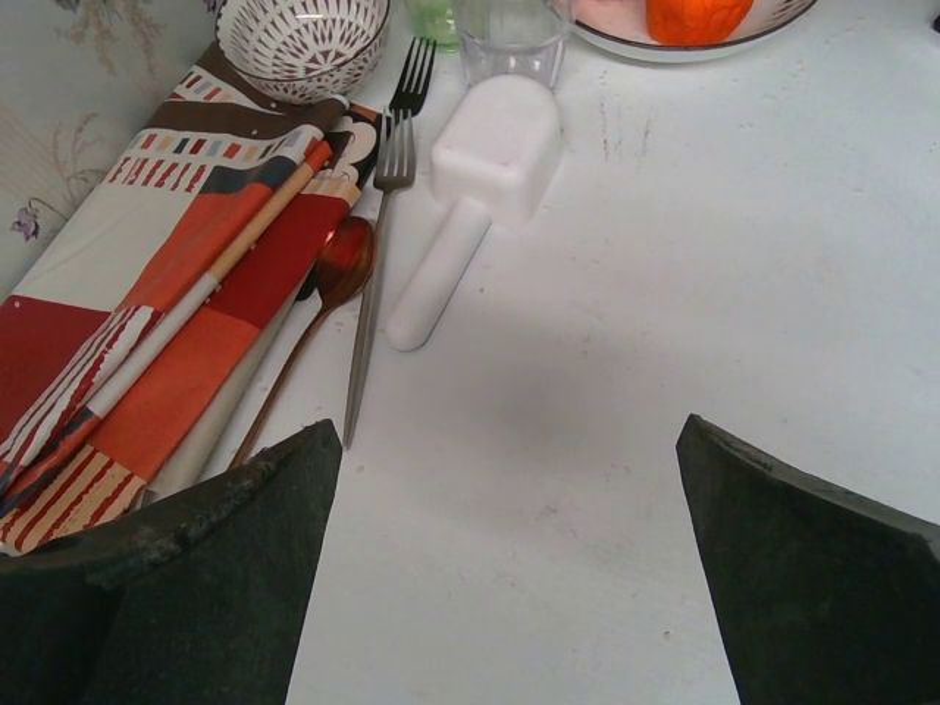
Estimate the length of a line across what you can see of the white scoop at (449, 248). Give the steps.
True size ≈ 18.1 cm
Endpoints: (399, 348), (533, 81)
Apparent size = √((533 − 399)² + (348 − 81)²) = 299 px
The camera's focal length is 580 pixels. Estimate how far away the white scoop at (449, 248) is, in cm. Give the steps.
Depth = focal length × true size / apparent size = 580 × 18.1 / 299 = 35.1 cm
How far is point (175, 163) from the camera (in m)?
0.378
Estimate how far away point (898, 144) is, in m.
0.359
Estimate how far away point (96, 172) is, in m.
0.396
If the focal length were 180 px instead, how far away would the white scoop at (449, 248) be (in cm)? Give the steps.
Depth = focal length × true size / apparent size = 180 × 18.1 / 299 = 10.9 cm
